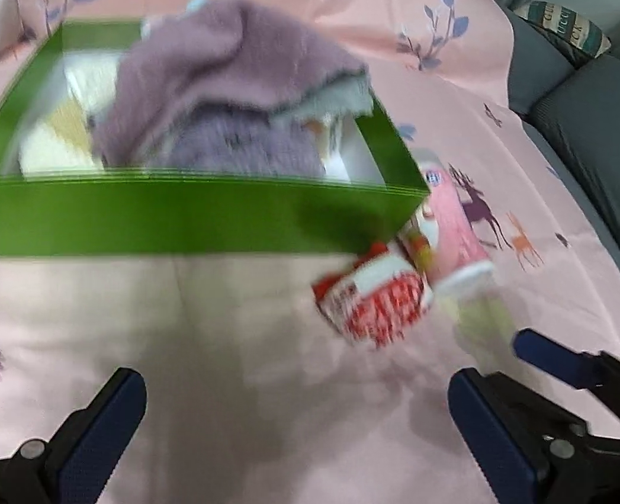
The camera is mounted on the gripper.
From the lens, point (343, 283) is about 215 mm away.
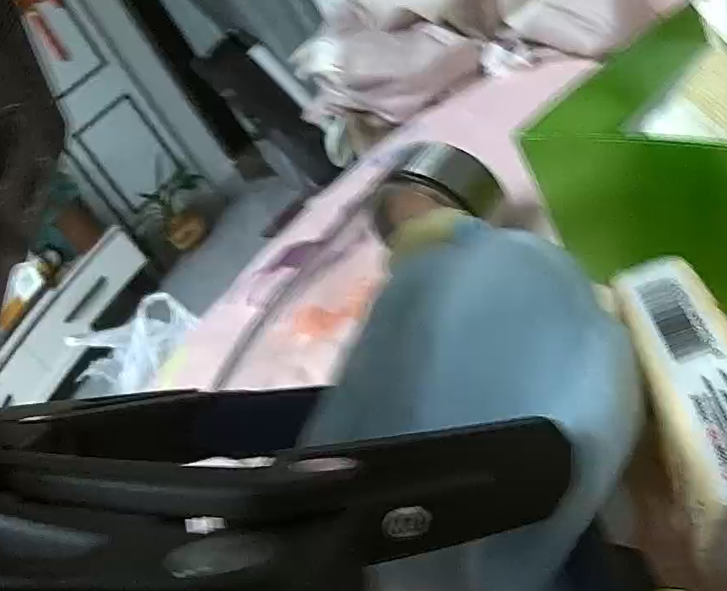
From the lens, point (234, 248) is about 1892 mm away.
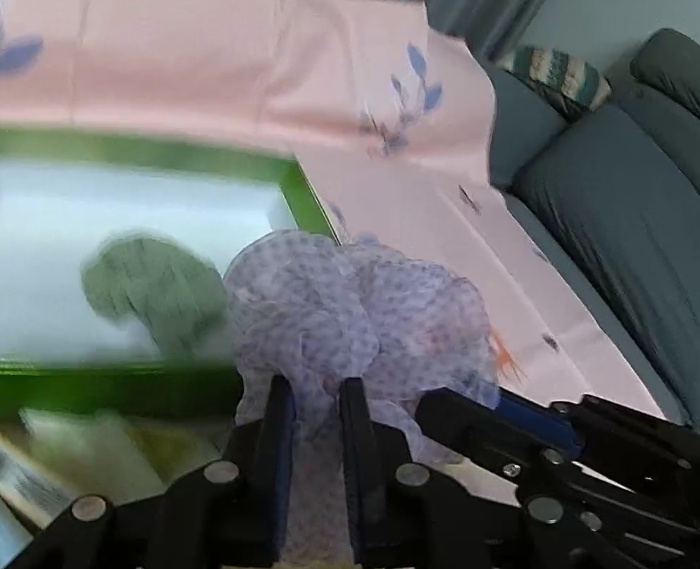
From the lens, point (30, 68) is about 327 mm away.
